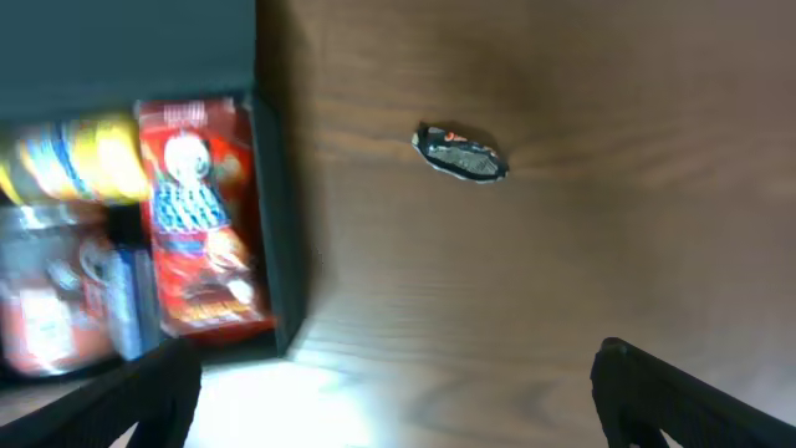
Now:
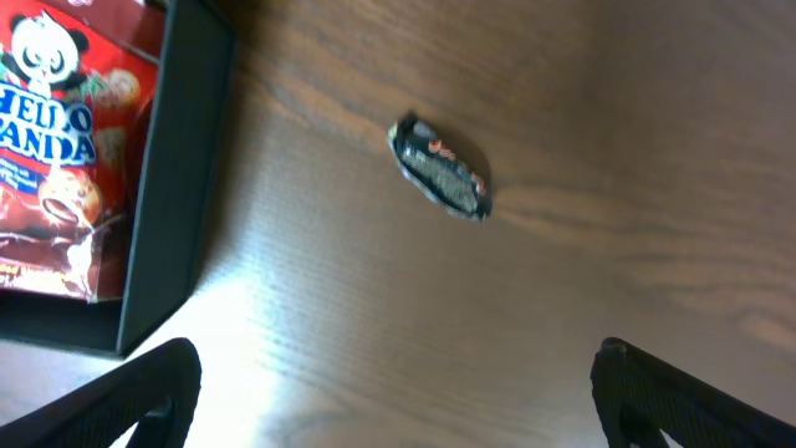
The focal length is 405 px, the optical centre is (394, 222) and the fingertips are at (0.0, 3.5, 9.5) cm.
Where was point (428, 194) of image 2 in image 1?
[457, 175]
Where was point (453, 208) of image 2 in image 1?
[480, 179]
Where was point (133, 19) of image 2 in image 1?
[231, 123]
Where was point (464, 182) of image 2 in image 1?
[481, 153]
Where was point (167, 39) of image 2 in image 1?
[253, 130]
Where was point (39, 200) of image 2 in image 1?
[209, 260]
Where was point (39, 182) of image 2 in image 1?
[206, 247]
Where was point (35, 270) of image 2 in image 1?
[217, 311]
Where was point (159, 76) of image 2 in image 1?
[256, 155]
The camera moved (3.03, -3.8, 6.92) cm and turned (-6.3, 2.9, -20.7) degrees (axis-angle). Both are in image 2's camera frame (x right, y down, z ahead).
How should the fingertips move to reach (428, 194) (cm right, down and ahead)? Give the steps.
Match in image 1: (457, 175)
Lens distortion: small
With the camera's turn undone = (457, 175) rotated by (6.3, -2.9, 20.7) degrees = (458, 153)
Parallax in y = 153 − 194 = -41 px
Pixels from centre = 153 − 222 = -69 px
Depth = (focal length × move down − pixels from centre × move ahead) / parallax = (405 × (-3.8) − (-69) × 6.92) / (-41) = (-1539 − (-477.48)) / (-41) = -1061.52 / (-41) = 25.9 cm
Right of the camera = (x − centre x) × depth / focal length = (428 − 394) × 25.9 / 405 = 2.2 cm
Down from the camera = (y − centre y) × depth / focal length = (194 − 222) × 25.9 / 405 = -1.8 cm
Offset = (right, down, depth) − fingertips = (2.2, -1.8, 25.9) − (0.0, 3.5, 9.5) = (2.2, -5.3, 16.4) cm
Between the fingers? no
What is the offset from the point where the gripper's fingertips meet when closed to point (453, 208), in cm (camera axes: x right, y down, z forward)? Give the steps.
Match in image 1: (480, 179)
Lens distortion: small
With the camera's turn undone = (480, 179) rotated by (6.3, -2.9, 20.7) degrees = (478, 165)
Parallax in y = 165 − 208 = -43 px
Pixels from centre = 165 − 222 = -57 px
Depth = (focal length × move down − pixels from centre × move ahead) / parallax = (405 × (-3.8) − (-57) × 6.92) / (-43) = (-1539 − (-394.44)) / (-43) = -1144.56 / (-43) = 26.6 cm
Right of the camera = (x − centre x) × depth / focal length = (453 − 394) × 26.6 / 405 = 3.9 cm
Down from the camera = (y − centre y) × depth / focal length = (208 − 222) × 26.6 / 405 = -0.9 cm
Offset = (right, down, depth) − fingertips = (3.9, -0.9, 26.6) − (0.0, 3.5, 9.5) = (3.9, -4.4, 17.1) cm
Between the fingers? no
